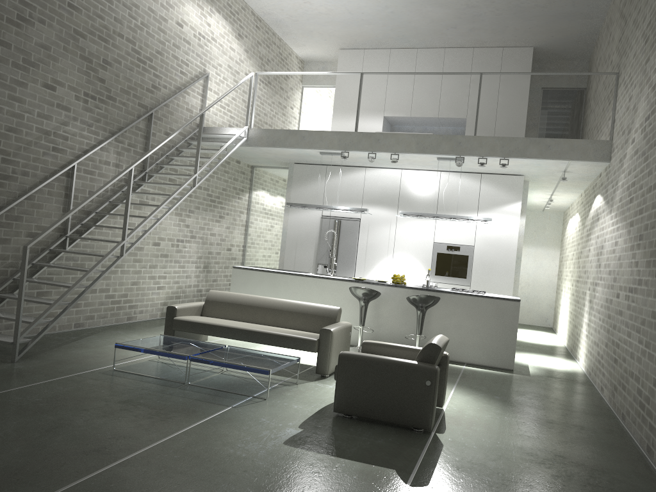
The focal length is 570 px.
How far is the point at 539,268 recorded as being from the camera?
14834mm

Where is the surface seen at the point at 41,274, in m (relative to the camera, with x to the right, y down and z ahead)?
(-3.44, 0.34, 6.82)

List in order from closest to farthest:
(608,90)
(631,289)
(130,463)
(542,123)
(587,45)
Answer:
(130,463)
(631,289)
(608,90)
(587,45)
(542,123)

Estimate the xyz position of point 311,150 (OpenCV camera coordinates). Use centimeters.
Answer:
(-27, -158, 942)

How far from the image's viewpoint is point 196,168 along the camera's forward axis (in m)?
8.19

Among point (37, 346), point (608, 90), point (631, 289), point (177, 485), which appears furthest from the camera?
point (608, 90)

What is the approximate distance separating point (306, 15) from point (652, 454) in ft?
32.0

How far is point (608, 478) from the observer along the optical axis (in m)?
3.93

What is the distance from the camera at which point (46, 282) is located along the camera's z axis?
6286 mm

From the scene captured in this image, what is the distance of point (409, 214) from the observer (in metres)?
8.93

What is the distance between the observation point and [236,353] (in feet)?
18.5

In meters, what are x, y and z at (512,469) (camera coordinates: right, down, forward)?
(1.28, 1.54, 3.92)

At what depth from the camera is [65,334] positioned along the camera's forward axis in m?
7.13

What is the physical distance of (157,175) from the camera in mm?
8619

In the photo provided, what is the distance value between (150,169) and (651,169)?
21.5ft

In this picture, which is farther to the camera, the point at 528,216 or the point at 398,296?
the point at 528,216

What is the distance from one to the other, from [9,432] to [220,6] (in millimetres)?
8440

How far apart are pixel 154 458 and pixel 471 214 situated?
7.54 metres

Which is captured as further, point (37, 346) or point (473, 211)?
point (473, 211)

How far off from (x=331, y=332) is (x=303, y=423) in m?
1.74

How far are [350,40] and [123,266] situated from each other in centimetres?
722

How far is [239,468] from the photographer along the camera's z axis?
136 inches

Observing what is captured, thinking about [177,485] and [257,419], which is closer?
[177,485]
